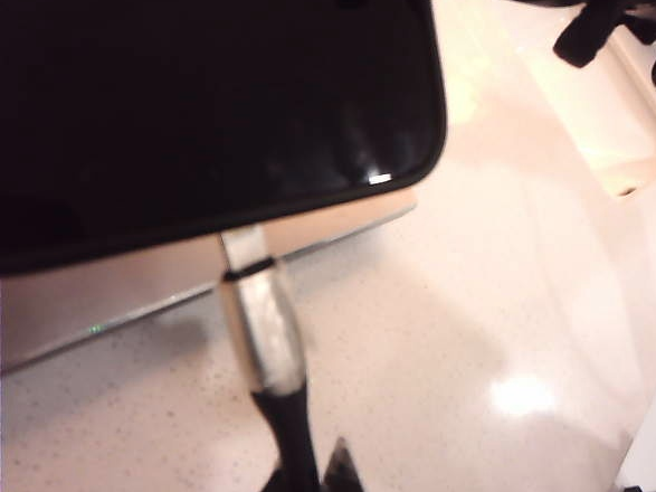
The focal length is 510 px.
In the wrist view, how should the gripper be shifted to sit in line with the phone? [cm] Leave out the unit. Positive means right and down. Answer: (-1, -6)
